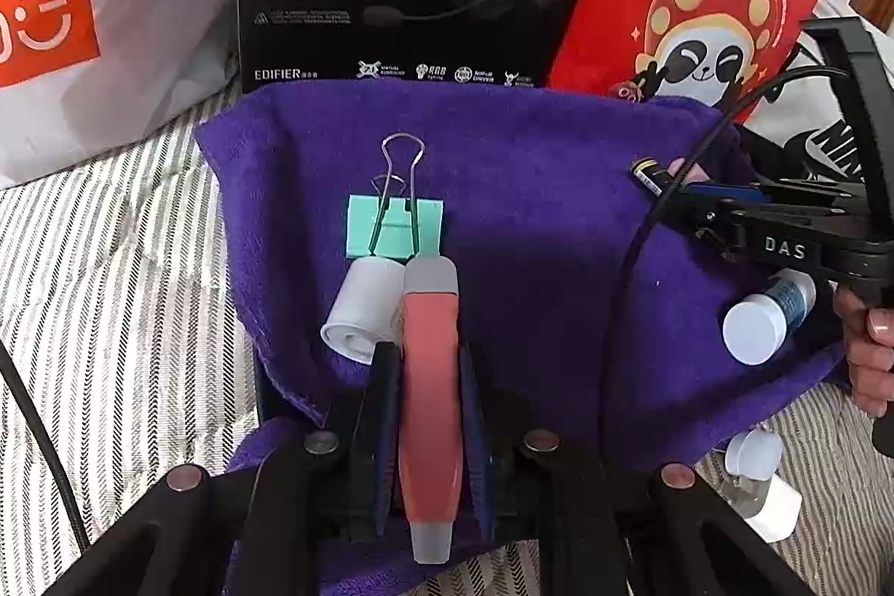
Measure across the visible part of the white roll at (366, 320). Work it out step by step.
Real size ≈ 4.0 cm
Edge pixels: (349, 358), (394, 260)
Apparent size = √((394 − 349)² + (358 − 260)²) = 108 px
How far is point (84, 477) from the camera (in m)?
0.114
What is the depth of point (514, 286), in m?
0.200
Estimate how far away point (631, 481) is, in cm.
6.9
